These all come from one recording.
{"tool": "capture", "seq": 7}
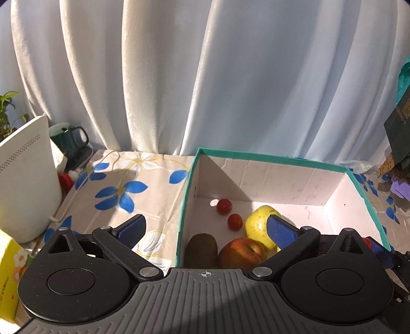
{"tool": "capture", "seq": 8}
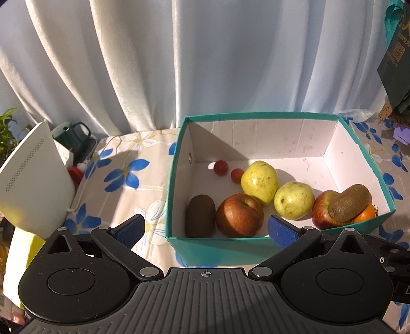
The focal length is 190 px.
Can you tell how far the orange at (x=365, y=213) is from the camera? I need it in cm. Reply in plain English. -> The depth is 18.4 centimeters.
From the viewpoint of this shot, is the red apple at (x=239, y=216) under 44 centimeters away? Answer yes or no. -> yes
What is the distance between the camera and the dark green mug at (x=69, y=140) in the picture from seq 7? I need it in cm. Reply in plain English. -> I'd estimate 37.5 centimeters.
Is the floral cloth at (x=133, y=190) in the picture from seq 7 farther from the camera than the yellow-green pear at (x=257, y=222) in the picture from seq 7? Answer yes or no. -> yes
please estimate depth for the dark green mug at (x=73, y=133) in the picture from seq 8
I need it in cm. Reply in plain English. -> Roughly 41.3 centimeters.
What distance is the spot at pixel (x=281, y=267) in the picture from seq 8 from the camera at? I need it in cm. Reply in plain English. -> Close to 6.2 centimeters.
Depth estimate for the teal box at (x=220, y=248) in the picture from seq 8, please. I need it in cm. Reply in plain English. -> Roughly 17.8 centimeters.
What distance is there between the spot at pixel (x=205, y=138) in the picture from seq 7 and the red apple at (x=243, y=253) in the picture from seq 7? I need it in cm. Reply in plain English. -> About 27.4 centimeters.
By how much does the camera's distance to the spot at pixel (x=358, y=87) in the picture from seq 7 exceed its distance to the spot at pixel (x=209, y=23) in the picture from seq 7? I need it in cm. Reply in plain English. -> Roughly 7.2 centimeters farther from the camera.
